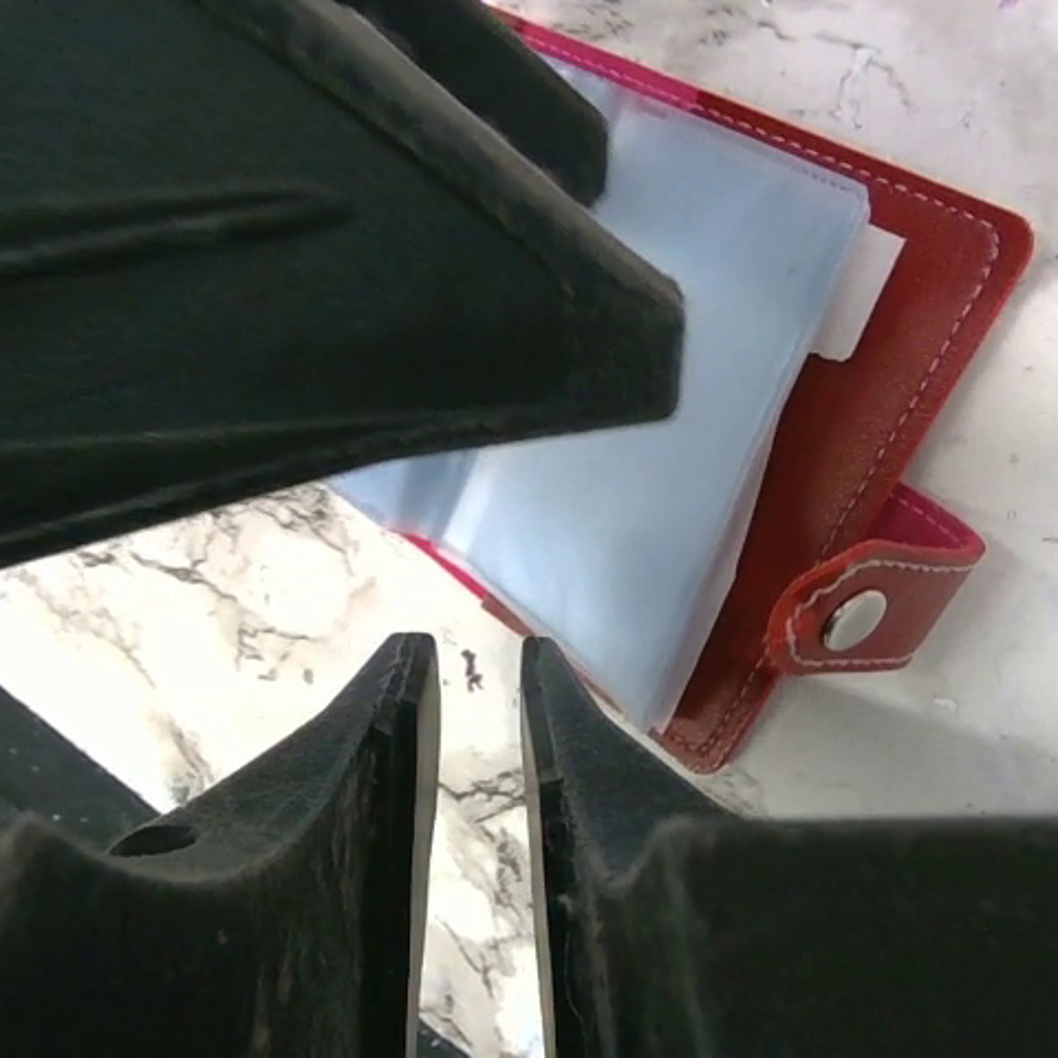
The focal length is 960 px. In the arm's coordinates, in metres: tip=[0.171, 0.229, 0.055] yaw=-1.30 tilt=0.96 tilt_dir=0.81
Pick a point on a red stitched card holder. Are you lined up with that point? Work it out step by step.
Red stitched card holder: pixel (858, 556)
Spot straight below the gripper: (583, 625)
Error right in the picture ≈ 0.056 m
Error up in the picture ≈ 0.019 m
Picture right, in the arm's axes = (cos(yaw), sin(yaw)) = (cos(-1.30), sin(-1.30)) = (0.267, -0.964)
Picture up, in the arm's axes = (-sin(yaw), cos(yaw)) = (0.964, 0.267)
Move = error right × picture right + error up × picture up = 0.056 × (0.267, -0.964) + 0.019 × (0.964, 0.267) = (0.033, -0.049) m
Target = tip + move = (0.171, 0.229) + (0.033, -0.049) = (0.204, 0.180) m
Distance to move = √(0.033² + (-0.049)²) = 0.059 m
Lined up (within 0.02 m)? 0.059 ≥ 0.02, so no
